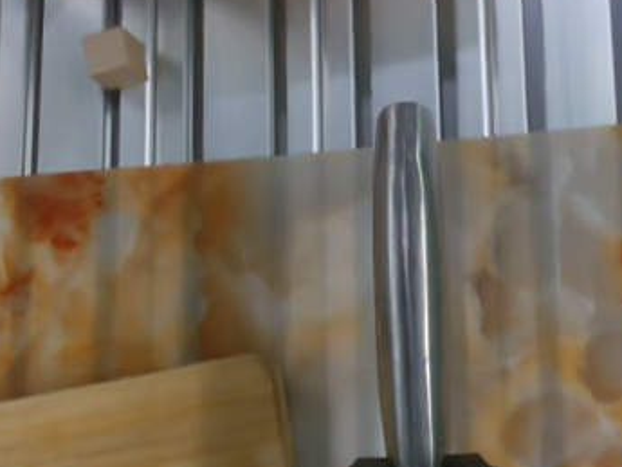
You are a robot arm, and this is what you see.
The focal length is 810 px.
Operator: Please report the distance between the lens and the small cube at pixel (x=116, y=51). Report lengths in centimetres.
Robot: Approximately 37.3 cm.
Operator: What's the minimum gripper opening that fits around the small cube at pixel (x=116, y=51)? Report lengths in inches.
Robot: It's about 1.0 in across.
